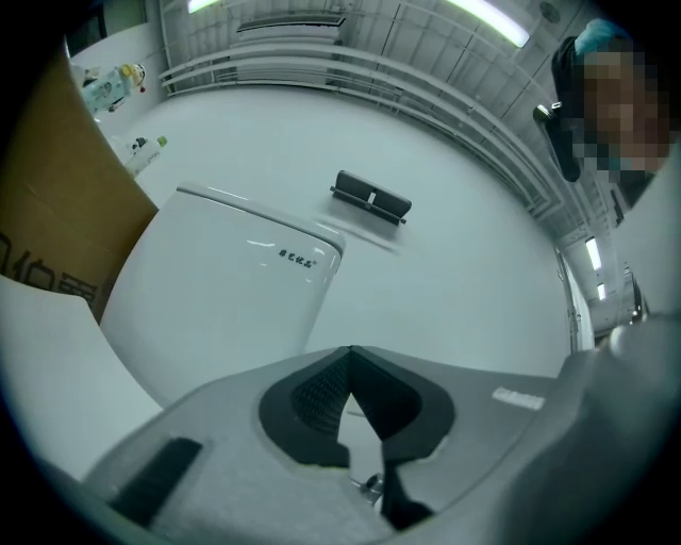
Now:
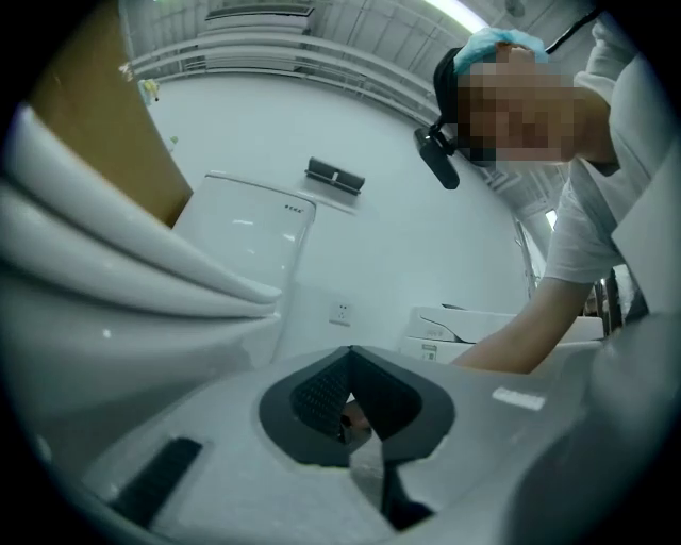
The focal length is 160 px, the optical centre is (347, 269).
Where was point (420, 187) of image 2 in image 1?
[470, 216]
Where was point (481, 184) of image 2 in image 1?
[522, 211]
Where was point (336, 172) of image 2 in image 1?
[373, 193]
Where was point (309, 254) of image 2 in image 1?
[328, 311]
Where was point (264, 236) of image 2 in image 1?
[233, 319]
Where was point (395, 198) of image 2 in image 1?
[444, 230]
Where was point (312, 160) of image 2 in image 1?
[341, 174]
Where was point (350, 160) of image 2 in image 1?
[388, 180]
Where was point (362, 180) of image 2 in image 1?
[407, 204]
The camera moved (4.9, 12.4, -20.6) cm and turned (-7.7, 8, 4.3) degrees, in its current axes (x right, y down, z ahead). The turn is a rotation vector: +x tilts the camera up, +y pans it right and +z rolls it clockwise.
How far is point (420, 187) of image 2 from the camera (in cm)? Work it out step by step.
In image 1: (470, 216)
Lens distortion: too large to triangulate
Estimated depth ≈ 103.0 cm
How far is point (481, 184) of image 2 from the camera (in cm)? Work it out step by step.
In image 1: (522, 211)
Lens distortion: too large to triangulate
Estimated depth ≈ 160.2 cm
